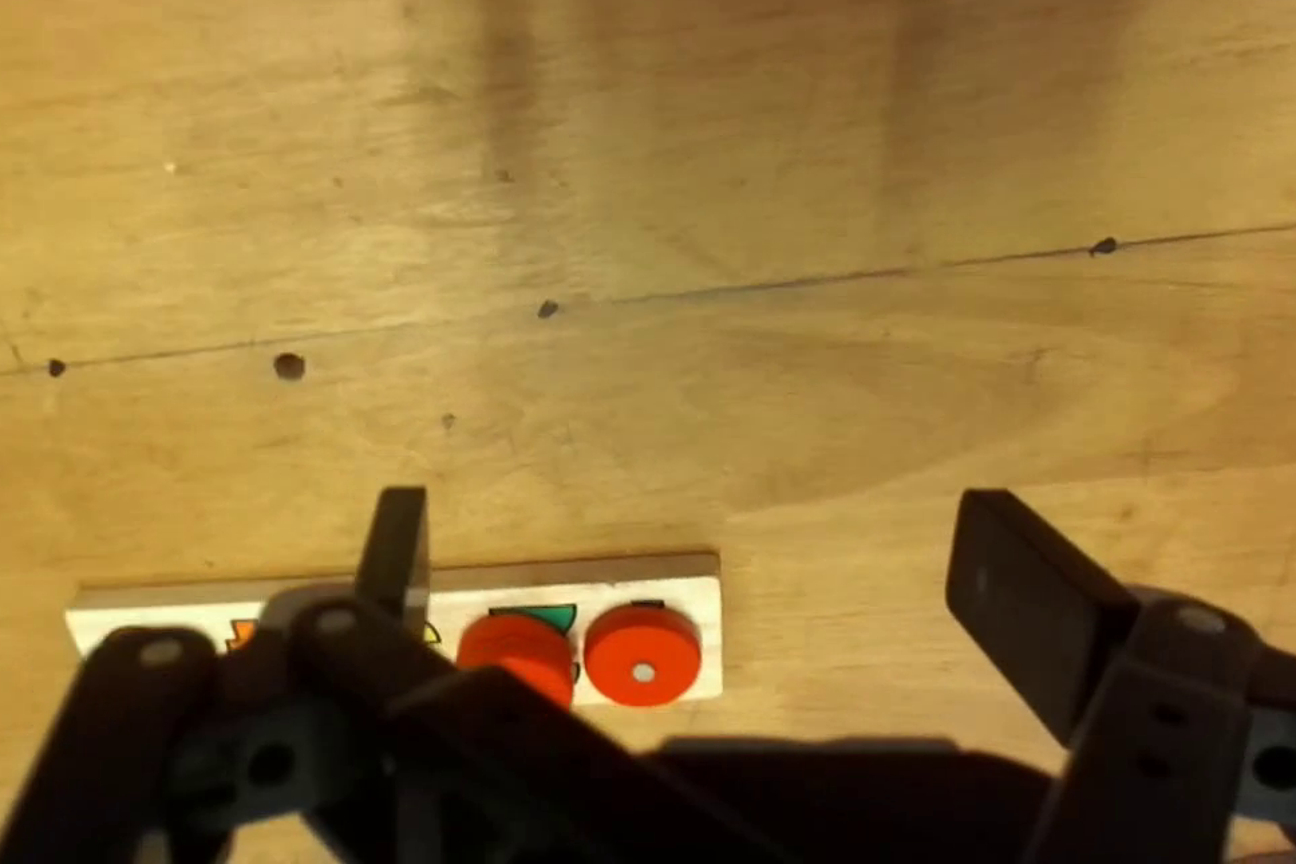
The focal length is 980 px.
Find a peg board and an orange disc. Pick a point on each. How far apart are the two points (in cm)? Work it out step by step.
Peg board: pixel (567, 591), depth ≈ 31.1 cm
Orange disc: pixel (644, 638), depth ≈ 30.5 cm
Difference across the image ≈ 2.7 cm
Depth difference = 31.1 − 30.5 = 0.6 cm
Distance = √(difference across the image² + depth difference²) = √(2.7² + 0.6²) = 2.8 cm
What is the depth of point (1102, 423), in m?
0.282
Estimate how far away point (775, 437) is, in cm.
29.1
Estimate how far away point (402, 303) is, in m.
0.275
